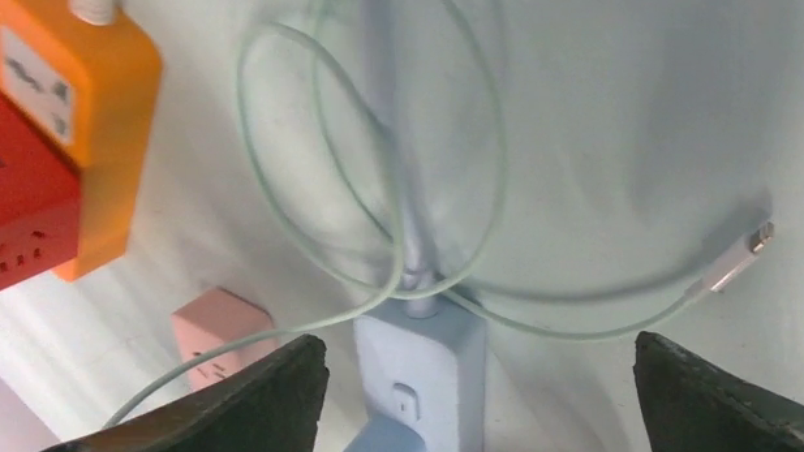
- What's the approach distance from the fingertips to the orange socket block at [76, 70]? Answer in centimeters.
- 10.0 cm
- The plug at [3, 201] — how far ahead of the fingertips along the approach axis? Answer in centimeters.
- 7.2 cm
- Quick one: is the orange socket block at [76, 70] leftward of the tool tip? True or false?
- true
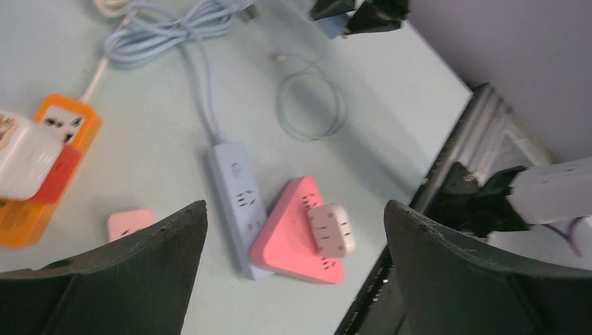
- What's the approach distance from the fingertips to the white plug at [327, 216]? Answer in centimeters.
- 10.8 cm
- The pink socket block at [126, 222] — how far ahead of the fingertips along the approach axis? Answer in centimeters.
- 8.3 cm
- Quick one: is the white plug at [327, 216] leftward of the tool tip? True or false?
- false
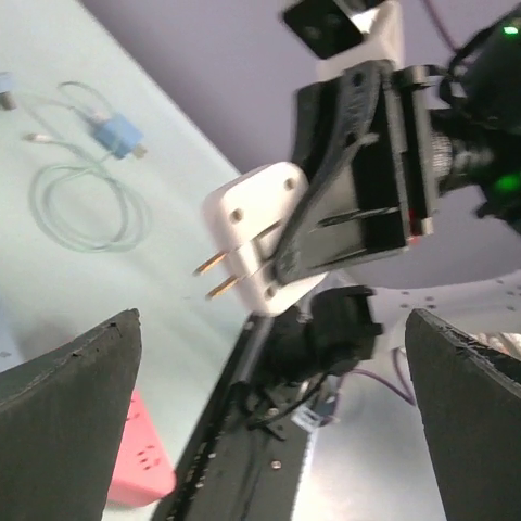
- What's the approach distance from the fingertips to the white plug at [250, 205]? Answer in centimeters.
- 7.8 cm
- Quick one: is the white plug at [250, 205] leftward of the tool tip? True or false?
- true
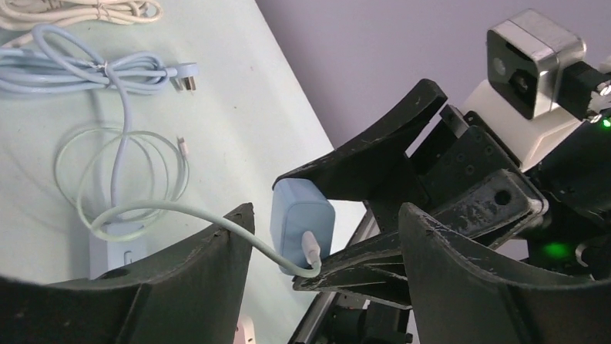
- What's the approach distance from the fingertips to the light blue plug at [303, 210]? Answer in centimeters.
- 1.0 cm
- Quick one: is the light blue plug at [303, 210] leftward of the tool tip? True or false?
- true
